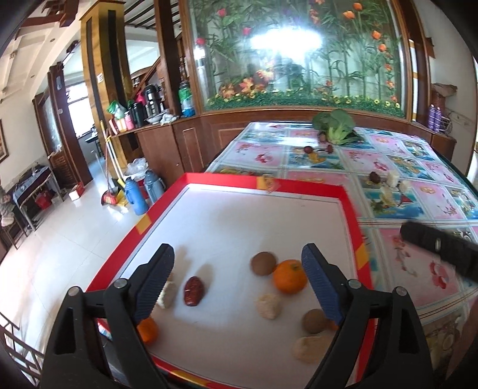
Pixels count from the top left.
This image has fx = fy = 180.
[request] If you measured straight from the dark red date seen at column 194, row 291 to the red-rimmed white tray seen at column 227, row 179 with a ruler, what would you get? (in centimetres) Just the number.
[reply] 18.7
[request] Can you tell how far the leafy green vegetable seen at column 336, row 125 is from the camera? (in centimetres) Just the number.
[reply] 42.7
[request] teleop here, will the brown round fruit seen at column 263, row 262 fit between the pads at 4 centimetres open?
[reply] Yep.
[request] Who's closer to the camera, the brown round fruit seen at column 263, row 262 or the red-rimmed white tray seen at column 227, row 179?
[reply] brown round fruit
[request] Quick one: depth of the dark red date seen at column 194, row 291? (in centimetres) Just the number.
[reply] 14.4
